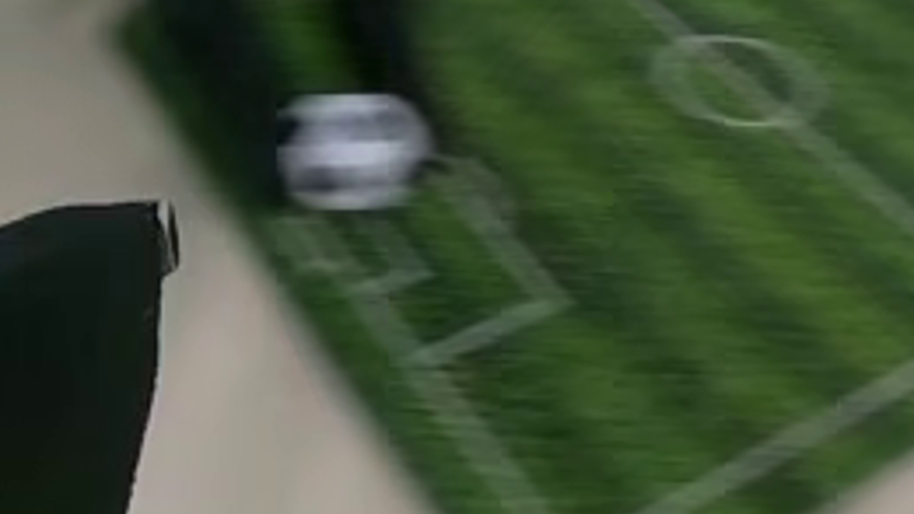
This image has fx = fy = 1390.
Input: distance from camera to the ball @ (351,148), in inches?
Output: 9.8 in
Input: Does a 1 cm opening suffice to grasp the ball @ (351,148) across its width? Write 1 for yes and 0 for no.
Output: 0
